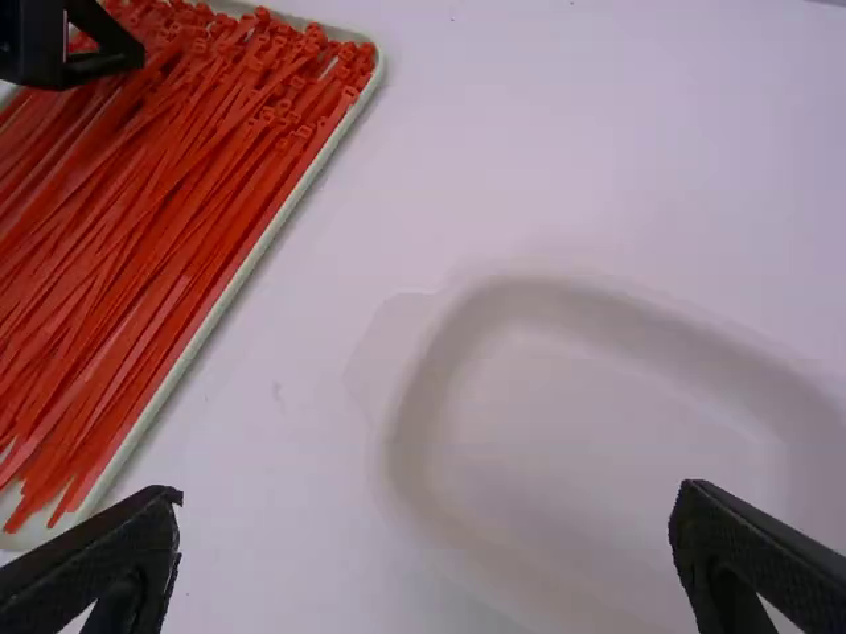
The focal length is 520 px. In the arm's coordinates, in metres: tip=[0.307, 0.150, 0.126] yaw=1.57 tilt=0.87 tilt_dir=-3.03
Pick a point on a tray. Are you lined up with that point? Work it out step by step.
Tray: at (33, 534)
Spot straight below the gripper: (474, 534)
Gap right in the picture ≈ -0.224 m
Gap up in the picture ≈ 0.000 m
Picture right, in the arm's axes = (cos(yaw), sin(yaw)) = (cos(1.57), sin(1.57)) = (0.001, 1.000)
Picture up, in the arm's axes = (-sin(yaw), cos(yaw)) = (-1.000, 0.001)
Move = gap right × picture right + gap up × picture up = -0.224 × (0.001, 1.000) + 0.000 × (-1.000, 0.001) = (0.000, -0.224) m
New position = tip + move = (0.307, 0.150) + (0.000, -0.224) = (0.307, -0.074) m
Distance to move = √(0.000² + (-0.224)²) = 0.224 m
Lined up (within 0.02 m)? 0.224 ≥ 0.02, so no
